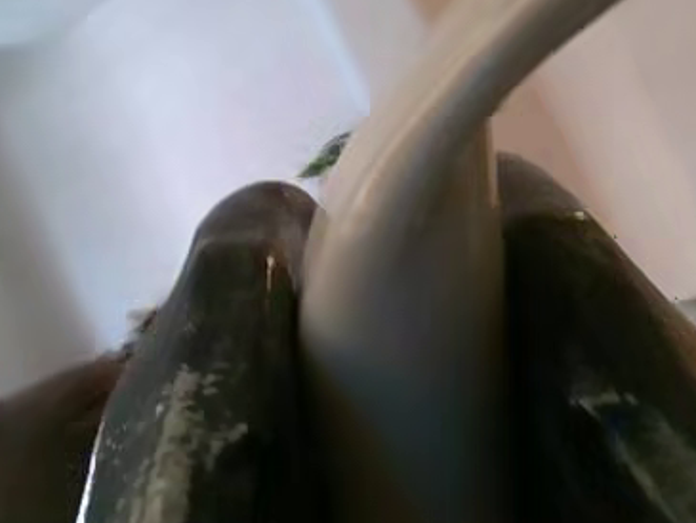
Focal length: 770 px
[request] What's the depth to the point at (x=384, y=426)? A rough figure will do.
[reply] Looks like 0.07 m.
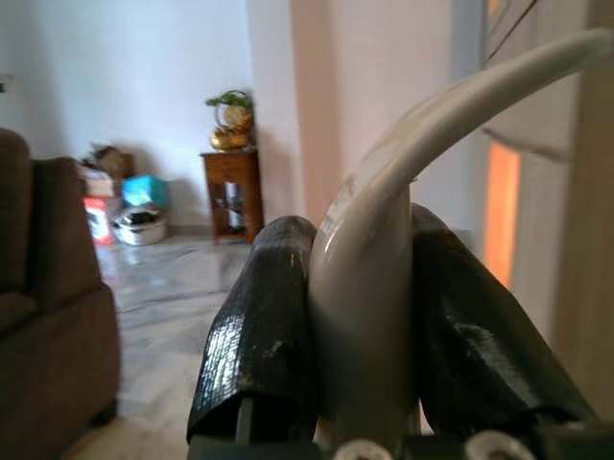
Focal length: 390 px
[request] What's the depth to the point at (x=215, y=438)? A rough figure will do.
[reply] Looks like 0.08 m.
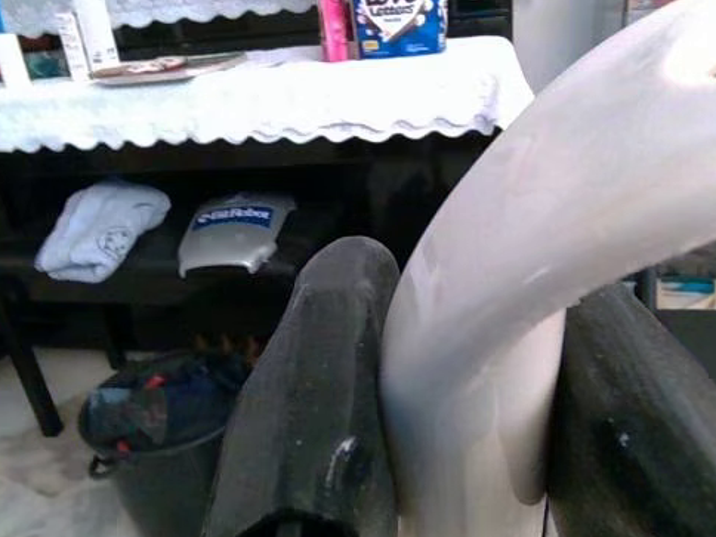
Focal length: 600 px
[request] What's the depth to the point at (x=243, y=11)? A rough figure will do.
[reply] Looks like 1.13 m.
